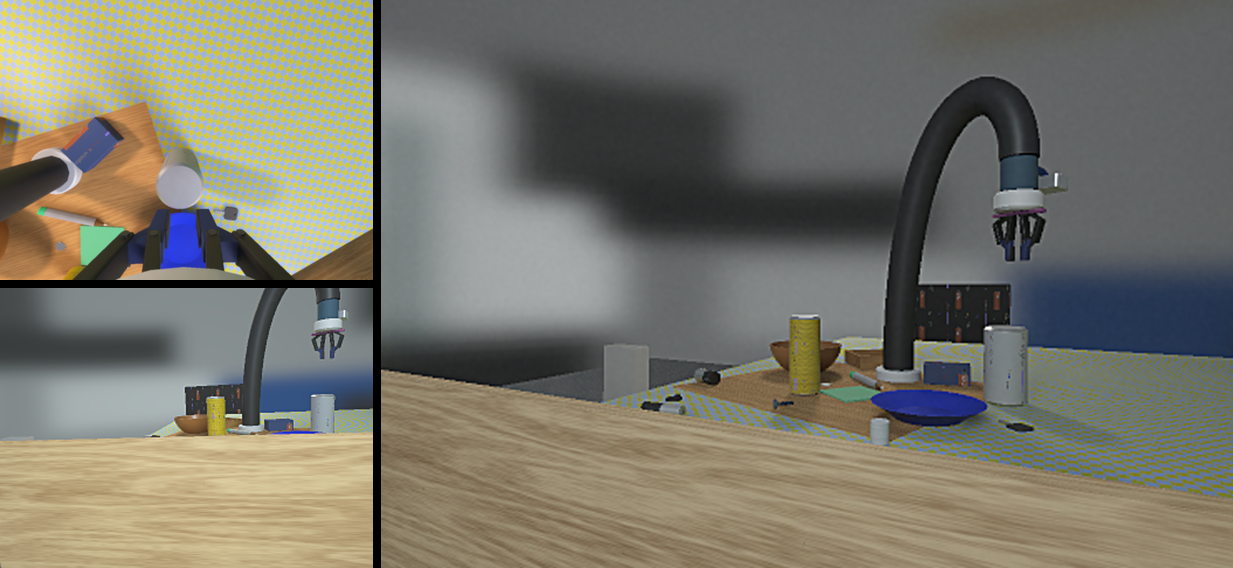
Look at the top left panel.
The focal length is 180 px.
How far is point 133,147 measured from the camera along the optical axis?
350 mm

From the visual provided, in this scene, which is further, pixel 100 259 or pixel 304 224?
pixel 304 224

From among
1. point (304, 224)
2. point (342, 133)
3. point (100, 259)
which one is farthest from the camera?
point (304, 224)

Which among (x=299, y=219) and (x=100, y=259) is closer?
(x=100, y=259)

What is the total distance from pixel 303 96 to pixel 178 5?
291 millimetres

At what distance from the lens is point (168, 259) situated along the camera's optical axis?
1.235 feet

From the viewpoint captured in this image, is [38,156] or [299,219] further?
[299,219]

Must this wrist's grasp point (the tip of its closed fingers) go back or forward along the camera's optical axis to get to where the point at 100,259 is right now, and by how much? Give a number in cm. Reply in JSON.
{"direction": "back", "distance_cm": 4.8}

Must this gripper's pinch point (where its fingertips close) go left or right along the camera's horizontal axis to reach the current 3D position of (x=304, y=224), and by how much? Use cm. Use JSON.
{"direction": "right", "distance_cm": 25.6}

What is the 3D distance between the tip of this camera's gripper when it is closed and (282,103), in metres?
0.316

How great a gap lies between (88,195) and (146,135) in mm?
175

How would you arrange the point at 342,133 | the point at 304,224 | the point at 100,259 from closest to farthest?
the point at 100,259 → the point at 342,133 → the point at 304,224

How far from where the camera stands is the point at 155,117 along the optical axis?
34.3cm

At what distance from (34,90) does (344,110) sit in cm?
60.1

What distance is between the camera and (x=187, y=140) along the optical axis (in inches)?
13.77

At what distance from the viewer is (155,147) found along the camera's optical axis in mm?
350

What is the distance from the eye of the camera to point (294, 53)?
33.2 cm

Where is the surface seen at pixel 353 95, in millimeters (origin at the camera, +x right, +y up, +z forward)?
(326, 87, 344)

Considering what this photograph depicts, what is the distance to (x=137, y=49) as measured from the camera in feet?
1.074

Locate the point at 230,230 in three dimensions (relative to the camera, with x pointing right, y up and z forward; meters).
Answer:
(0.093, -0.192, 0.375)

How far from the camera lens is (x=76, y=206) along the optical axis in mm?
363

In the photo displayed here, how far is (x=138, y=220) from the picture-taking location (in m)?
0.369

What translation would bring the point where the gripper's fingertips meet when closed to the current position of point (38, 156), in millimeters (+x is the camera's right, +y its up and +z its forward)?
(-274, 24, 205)

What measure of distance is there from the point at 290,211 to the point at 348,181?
13.3 cm

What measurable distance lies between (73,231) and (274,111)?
0.482 m

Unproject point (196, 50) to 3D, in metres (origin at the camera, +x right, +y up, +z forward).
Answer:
(0.019, 0.166, 0.329)

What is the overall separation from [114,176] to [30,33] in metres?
0.303
